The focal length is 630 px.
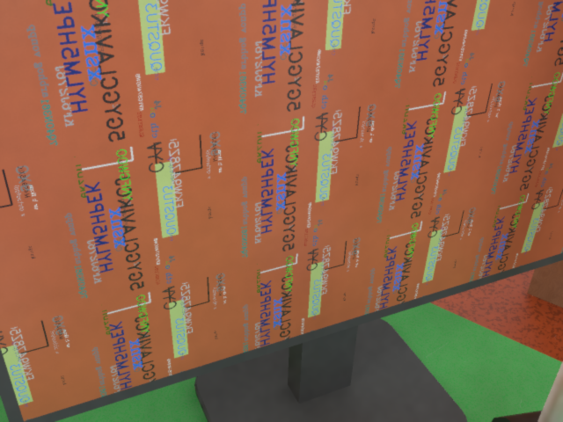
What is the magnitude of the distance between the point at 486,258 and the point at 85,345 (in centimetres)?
35.3

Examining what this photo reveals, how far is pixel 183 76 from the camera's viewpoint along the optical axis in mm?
356

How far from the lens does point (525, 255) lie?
0.594 meters

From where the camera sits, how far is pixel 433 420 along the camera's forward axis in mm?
571

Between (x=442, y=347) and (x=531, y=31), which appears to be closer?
(x=531, y=31)

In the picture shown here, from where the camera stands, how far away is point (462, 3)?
41.0 centimetres

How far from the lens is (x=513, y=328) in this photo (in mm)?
1894

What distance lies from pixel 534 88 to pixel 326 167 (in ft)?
0.590

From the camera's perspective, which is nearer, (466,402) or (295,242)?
(295,242)

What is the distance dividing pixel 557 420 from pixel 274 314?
8.44 inches

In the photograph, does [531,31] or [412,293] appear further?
[412,293]

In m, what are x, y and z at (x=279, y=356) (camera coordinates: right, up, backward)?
(-0.002, -0.146, -0.632)

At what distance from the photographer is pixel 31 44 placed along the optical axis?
0.313 metres

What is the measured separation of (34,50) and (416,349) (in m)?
0.489

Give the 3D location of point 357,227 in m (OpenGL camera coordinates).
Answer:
(0.058, -0.012, -0.479)

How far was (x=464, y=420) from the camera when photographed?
57.2cm

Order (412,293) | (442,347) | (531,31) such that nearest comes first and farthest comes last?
(531,31)
(412,293)
(442,347)

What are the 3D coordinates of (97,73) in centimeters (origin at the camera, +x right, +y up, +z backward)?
(-9.8, 7.3, -33.4)

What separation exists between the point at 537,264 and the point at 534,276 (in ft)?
4.864

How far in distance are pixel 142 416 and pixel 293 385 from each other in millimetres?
142

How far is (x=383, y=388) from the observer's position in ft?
1.973

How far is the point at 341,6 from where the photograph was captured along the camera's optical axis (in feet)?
1.228

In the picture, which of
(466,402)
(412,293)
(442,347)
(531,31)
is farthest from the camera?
(442,347)
